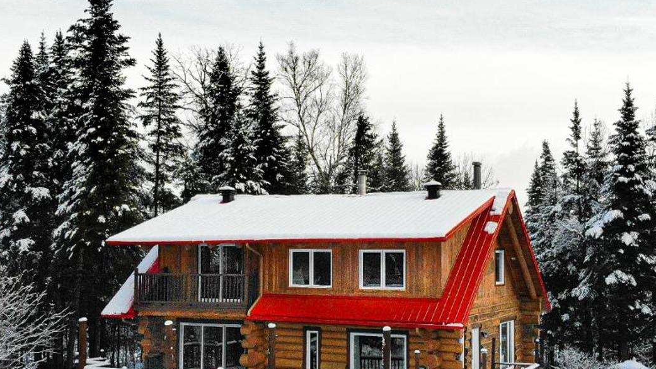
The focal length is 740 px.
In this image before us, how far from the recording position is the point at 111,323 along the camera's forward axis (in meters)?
38.5

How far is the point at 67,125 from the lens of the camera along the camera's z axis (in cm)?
3219

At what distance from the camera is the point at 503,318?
2558 cm

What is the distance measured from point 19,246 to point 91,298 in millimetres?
3944

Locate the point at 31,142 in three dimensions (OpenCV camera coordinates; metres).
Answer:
(-12.93, -1.79, 32.41)

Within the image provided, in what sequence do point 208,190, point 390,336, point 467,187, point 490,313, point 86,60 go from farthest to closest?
point 467,187 → point 208,190 → point 86,60 → point 490,313 → point 390,336

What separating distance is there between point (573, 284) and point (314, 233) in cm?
2289

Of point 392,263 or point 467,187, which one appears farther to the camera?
point 467,187

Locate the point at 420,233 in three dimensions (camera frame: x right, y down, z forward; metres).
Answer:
(2.64, 1.42, 21.05)

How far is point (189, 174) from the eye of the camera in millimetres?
38503

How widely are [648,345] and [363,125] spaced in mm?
20968

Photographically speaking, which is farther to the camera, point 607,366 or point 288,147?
point 288,147

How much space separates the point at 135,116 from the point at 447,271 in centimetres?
1581

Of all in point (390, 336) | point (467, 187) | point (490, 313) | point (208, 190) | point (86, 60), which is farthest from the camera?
point (467, 187)

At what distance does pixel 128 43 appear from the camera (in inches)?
1242

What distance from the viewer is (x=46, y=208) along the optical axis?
32453 millimetres

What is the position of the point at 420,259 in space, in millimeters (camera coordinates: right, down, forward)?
(2782, 2257, 21948)

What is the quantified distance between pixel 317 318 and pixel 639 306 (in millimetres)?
20188

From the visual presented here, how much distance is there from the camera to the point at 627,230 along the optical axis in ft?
117

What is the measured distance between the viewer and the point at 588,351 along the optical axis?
39.9 m

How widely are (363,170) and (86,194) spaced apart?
2220 centimetres

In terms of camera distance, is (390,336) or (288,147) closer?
(390,336)

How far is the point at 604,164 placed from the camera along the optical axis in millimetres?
40976
